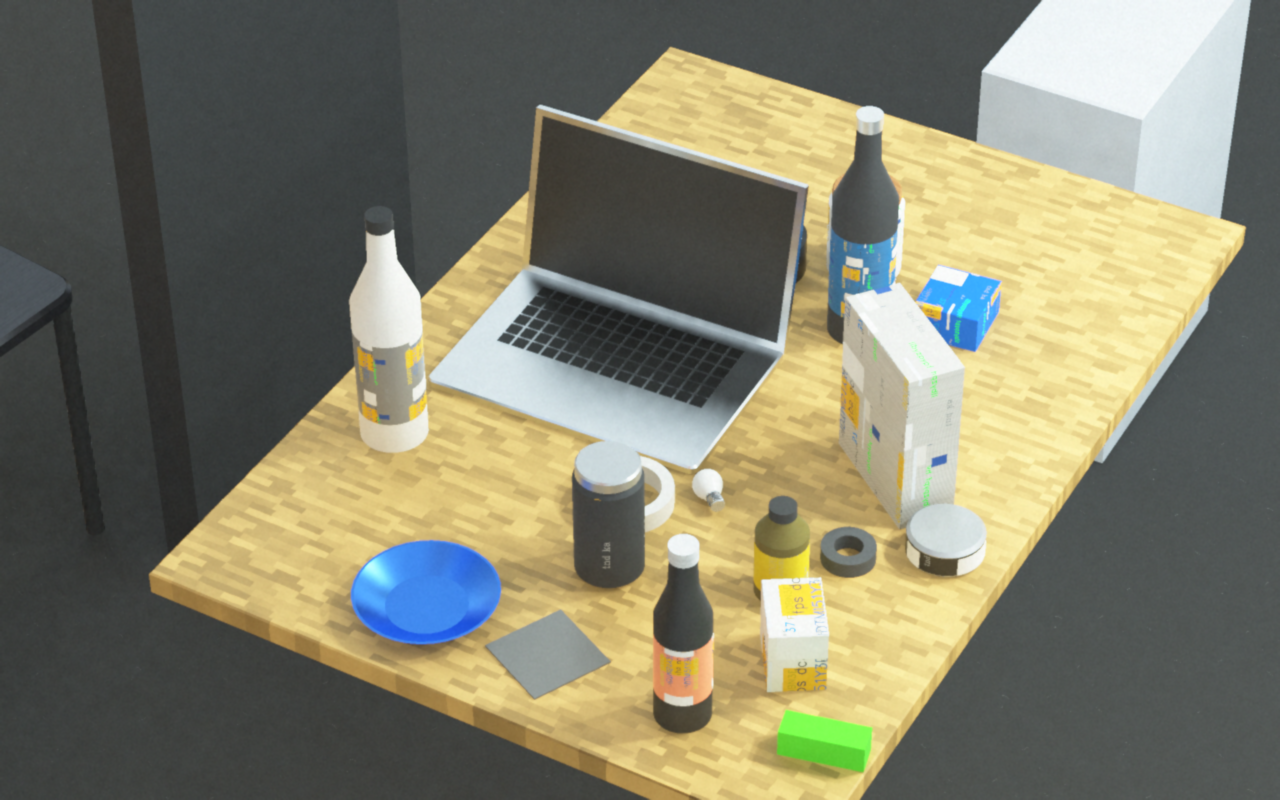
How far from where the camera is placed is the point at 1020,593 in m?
4.697

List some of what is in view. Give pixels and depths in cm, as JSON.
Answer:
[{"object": "bottle", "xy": [388, 344], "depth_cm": 344.2}, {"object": "jar", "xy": [608, 514], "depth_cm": 329.7}]

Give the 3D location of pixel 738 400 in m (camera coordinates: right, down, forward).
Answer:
(0.111, 0.001, 3.588)

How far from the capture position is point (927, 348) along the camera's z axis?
3347 millimetres

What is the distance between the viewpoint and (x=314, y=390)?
4.864m

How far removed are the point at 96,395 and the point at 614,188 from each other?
5.353 ft

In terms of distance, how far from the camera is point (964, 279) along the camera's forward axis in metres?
3.696

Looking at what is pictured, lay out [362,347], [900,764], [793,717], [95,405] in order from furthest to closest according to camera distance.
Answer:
[95,405], [900,764], [362,347], [793,717]

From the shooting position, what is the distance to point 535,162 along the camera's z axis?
370.5cm

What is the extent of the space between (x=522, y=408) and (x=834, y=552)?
0.418m

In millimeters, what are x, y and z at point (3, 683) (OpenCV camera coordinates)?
(-910, 405, 4567)

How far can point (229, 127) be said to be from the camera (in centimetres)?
440.3

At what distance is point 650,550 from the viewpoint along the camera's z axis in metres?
3.418

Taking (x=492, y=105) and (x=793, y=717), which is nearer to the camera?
(x=793, y=717)

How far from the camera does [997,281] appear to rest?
3.693 meters

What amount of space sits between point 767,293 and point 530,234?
0.307m

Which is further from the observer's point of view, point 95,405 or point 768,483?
point 95,405

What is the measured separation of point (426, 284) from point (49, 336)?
61.7 centimetres
